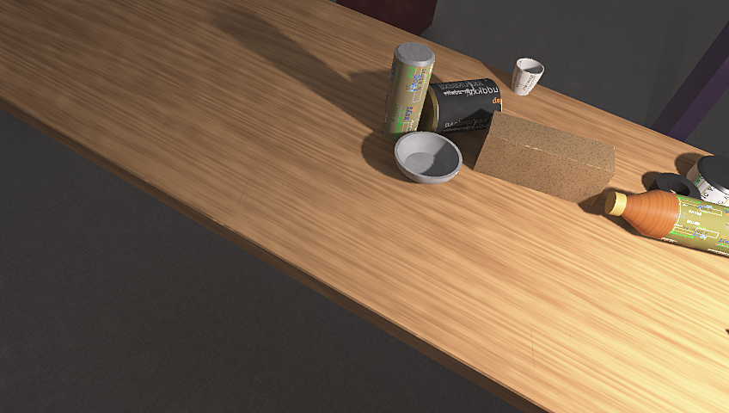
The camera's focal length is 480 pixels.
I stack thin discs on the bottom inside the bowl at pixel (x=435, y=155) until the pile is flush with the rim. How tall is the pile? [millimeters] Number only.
23
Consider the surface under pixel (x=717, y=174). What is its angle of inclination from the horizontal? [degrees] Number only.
0
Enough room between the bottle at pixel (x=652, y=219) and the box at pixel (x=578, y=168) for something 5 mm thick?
Yep.
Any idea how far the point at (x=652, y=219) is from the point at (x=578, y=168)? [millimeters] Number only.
108
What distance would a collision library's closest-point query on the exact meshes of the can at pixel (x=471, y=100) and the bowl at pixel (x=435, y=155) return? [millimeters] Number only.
5
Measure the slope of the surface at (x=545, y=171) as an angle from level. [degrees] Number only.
90
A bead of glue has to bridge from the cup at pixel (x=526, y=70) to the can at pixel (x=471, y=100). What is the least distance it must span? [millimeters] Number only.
90
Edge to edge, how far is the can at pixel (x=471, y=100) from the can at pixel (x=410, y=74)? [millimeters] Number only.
6
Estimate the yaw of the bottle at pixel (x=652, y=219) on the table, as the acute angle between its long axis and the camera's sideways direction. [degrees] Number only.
13
